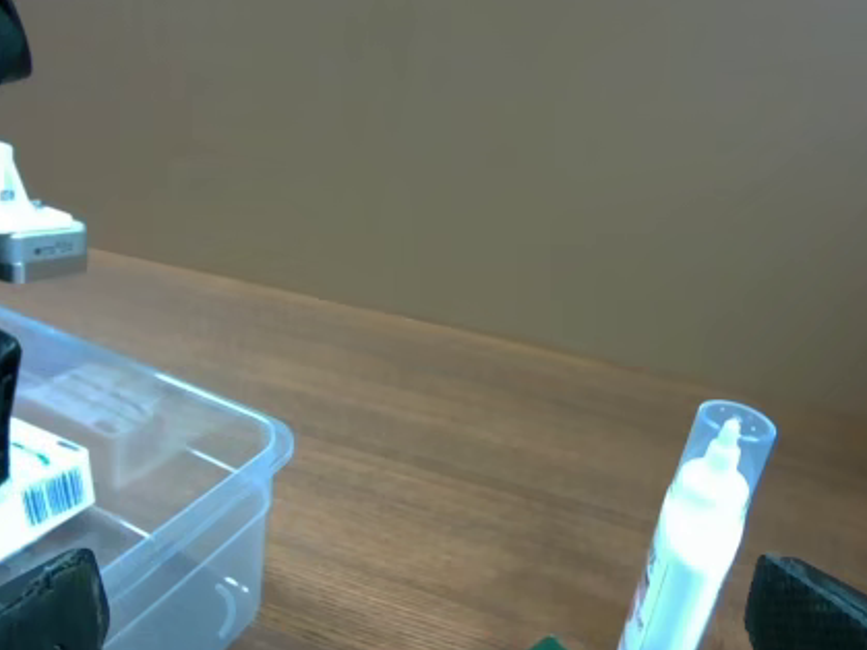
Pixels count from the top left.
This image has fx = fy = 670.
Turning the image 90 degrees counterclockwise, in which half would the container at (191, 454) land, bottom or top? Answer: bottom
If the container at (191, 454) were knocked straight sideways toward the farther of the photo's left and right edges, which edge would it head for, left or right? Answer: right
